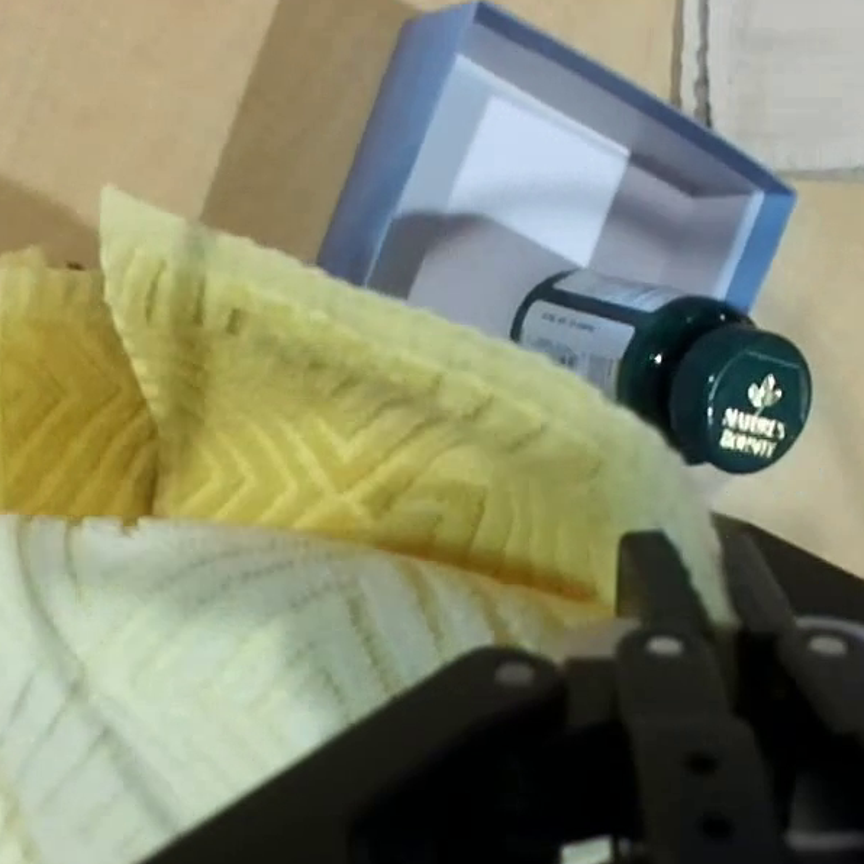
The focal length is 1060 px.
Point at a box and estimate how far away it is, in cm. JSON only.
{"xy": [535, 171], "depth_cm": 35.7}
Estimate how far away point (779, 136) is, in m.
0.39
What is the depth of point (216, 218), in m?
0.32
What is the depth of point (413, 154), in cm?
28.4
